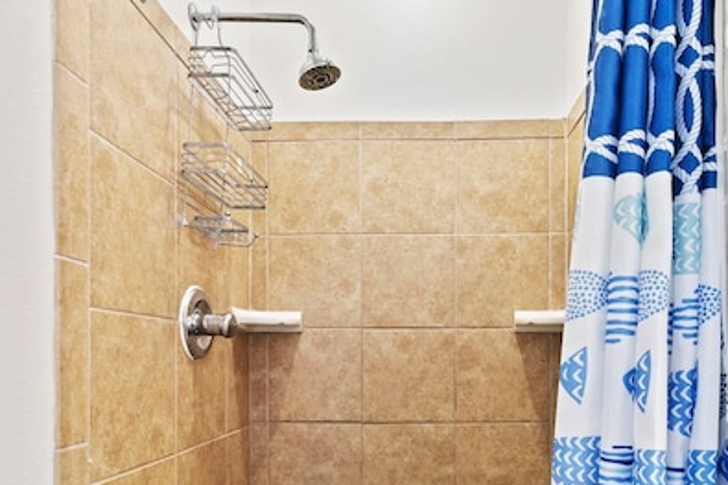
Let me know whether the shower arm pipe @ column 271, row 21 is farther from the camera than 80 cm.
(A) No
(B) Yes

(B)

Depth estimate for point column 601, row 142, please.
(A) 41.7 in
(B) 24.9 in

(A)

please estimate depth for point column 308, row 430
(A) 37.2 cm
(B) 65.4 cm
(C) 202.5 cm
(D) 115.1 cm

(C)

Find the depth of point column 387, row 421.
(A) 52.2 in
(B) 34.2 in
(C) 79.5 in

(C)

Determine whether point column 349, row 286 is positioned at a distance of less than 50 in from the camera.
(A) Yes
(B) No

(B)

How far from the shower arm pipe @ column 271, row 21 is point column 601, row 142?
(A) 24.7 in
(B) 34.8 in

(B)

